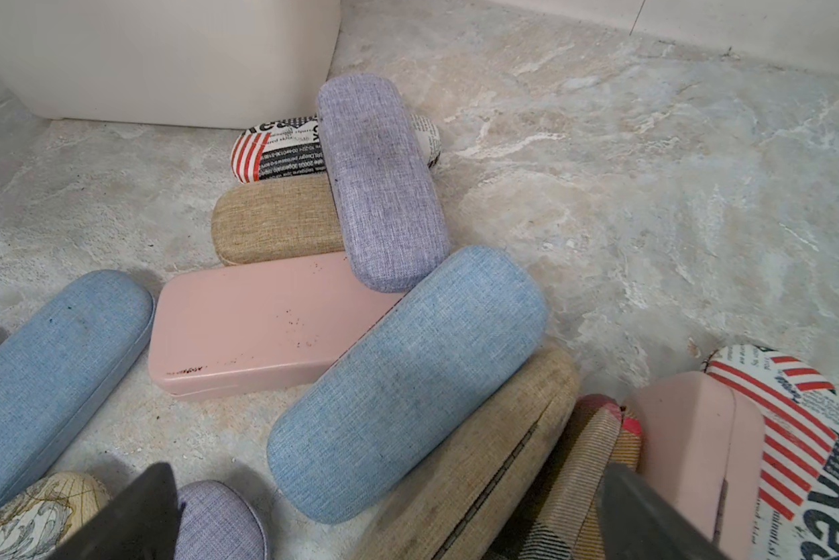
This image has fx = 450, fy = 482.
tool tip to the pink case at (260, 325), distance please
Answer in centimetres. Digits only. 18.7
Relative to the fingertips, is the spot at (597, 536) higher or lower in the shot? lower
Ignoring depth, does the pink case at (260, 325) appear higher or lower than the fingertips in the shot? higher
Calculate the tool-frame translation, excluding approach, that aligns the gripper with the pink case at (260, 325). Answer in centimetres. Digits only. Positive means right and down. -7.3, 8.1
